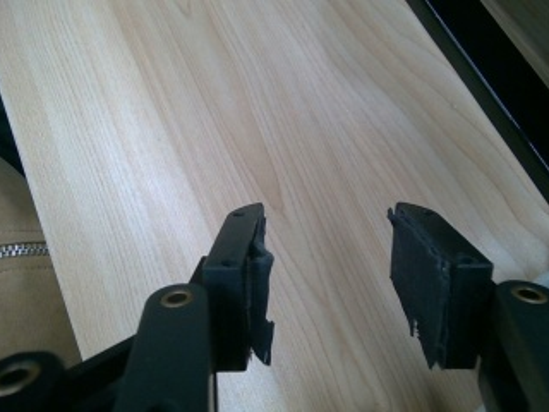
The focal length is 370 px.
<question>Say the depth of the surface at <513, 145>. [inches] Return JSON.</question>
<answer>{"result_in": 7.4}</answer>
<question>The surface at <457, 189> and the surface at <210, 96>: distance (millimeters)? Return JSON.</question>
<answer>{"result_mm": 148}</answer>
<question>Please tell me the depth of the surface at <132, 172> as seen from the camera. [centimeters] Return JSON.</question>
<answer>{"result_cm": 21.3}</answer>
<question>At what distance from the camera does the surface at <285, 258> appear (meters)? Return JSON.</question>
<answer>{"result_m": 0.190}</answer>
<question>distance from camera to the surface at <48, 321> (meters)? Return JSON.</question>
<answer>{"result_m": 0.203}</answer>
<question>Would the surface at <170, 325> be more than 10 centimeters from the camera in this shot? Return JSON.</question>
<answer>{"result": false}</answer>
